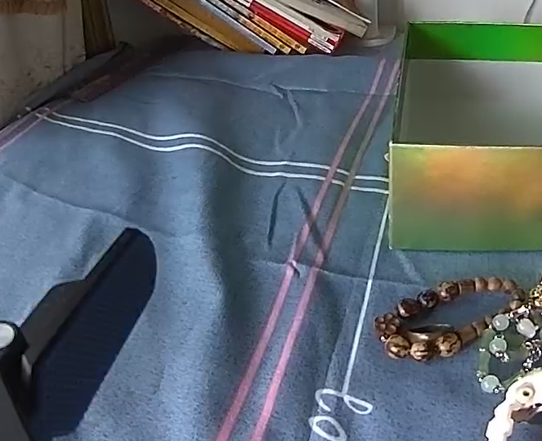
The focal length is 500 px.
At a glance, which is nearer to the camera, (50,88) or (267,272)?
(267,272)

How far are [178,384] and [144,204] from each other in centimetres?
15.7

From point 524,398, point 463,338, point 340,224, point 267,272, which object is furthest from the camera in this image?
point 340,224

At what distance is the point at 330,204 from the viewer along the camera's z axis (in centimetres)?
33.0

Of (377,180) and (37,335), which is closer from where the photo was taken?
(37,335)

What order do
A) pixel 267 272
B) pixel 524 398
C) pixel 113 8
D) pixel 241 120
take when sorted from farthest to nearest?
pixel 113 8
pixel 241 120
pixel 267 272
pixel 524 398

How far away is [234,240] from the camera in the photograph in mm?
313

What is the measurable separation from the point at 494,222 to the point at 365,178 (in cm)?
11.2

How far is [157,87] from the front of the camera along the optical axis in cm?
51.3

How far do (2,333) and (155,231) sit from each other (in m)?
0.251

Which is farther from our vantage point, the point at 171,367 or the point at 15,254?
the point at 15,254

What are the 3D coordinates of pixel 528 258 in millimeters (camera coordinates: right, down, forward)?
(144, 28, 262)

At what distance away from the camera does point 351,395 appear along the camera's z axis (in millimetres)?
218

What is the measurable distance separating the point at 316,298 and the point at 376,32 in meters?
0.419

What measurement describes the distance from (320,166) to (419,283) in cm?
13.3

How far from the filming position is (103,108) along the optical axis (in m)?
0.487

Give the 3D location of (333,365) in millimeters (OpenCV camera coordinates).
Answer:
(27, 70, 233)

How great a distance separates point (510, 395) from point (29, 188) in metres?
0.365

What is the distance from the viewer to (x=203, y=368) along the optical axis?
23.6 cm

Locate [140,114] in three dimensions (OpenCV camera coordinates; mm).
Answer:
(-127, -95, 465)

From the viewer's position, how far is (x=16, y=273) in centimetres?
30.5

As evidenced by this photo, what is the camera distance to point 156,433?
212mm

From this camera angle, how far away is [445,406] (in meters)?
0.203
